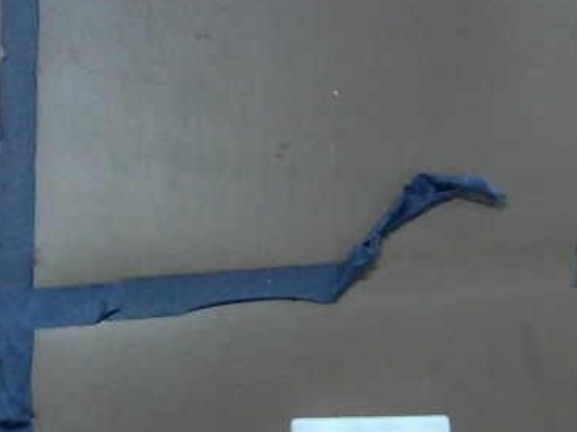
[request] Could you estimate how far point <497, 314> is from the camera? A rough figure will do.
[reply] 0.17 meters.
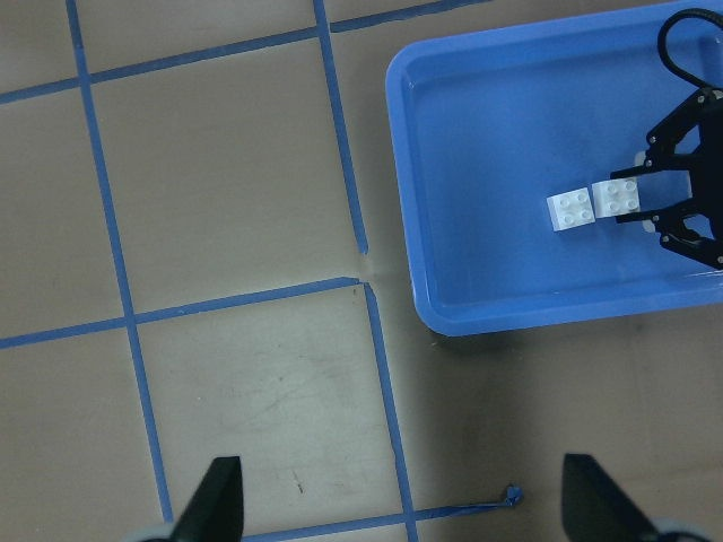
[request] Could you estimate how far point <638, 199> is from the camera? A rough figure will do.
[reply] 0.46 meters.
